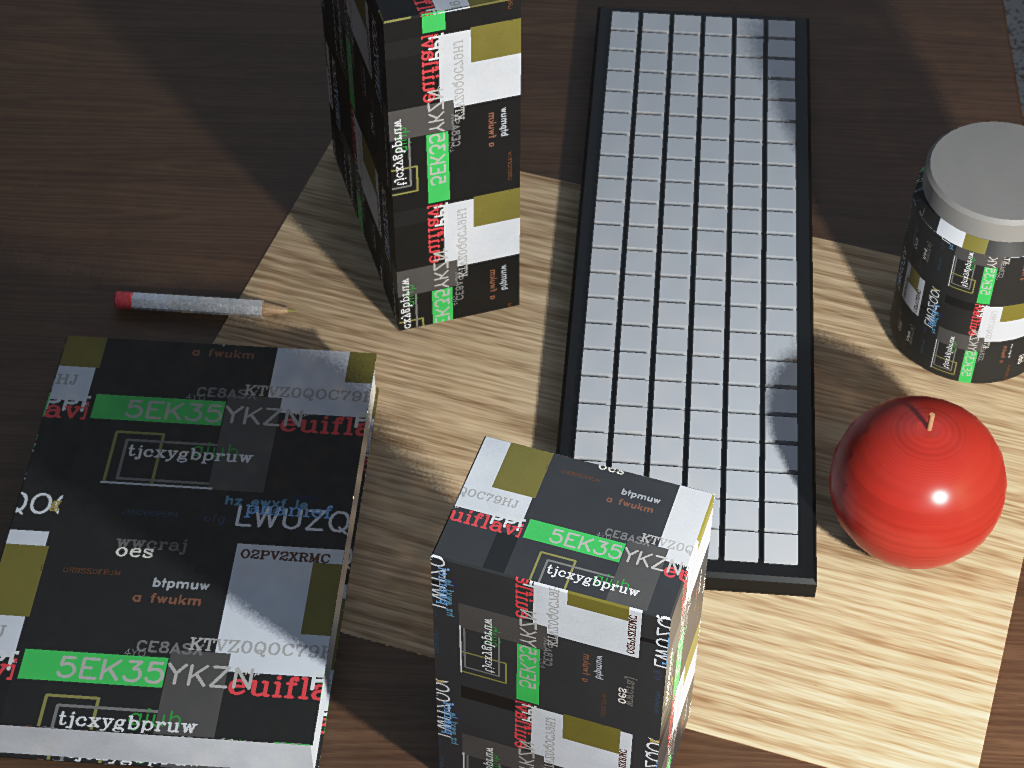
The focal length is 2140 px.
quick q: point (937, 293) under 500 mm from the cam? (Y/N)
N
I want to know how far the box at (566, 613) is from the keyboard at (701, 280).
351 mm
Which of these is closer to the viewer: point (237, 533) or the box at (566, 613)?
The box at (566, 613)
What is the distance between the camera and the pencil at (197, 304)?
1149 mm
